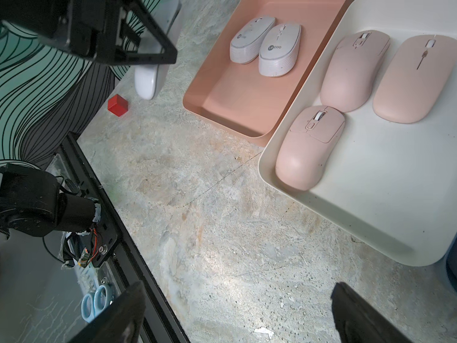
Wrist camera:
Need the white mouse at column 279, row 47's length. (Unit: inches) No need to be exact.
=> 3
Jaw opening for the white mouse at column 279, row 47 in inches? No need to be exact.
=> 2
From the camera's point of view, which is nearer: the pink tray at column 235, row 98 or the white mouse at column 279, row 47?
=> white mouse
